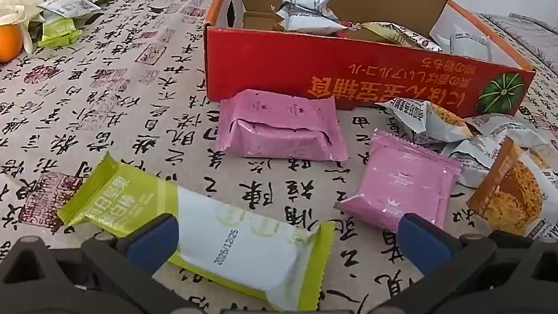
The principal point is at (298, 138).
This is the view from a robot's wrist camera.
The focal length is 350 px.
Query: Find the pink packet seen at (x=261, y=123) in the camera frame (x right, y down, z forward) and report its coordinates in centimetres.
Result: (-2.0, -0.6, 24.2)
